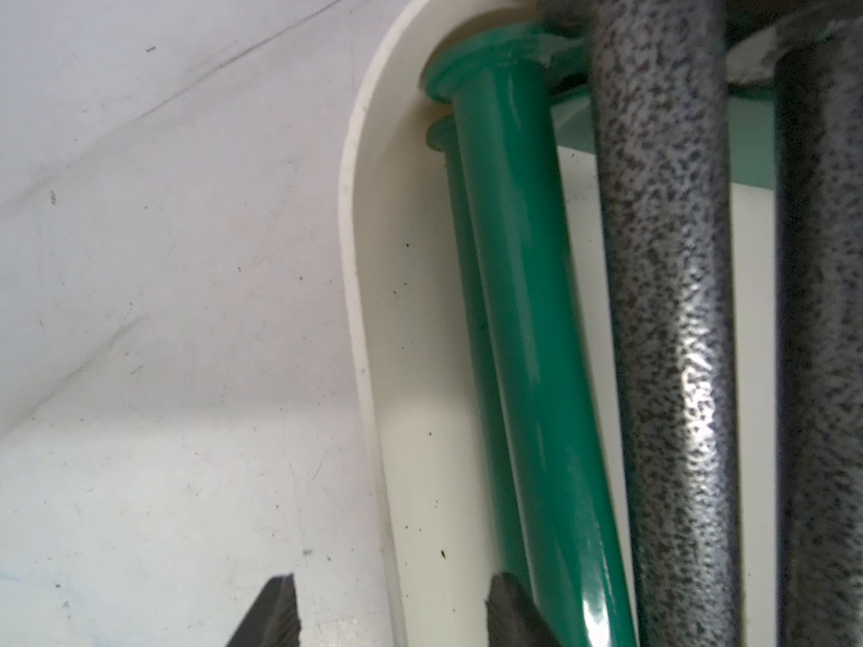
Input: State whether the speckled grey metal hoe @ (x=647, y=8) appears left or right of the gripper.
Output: Right for the speckled grey metal hoe @ (x=647, y=8).
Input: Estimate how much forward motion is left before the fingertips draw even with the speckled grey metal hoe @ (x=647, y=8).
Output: 3.8 cm from the fingertips.
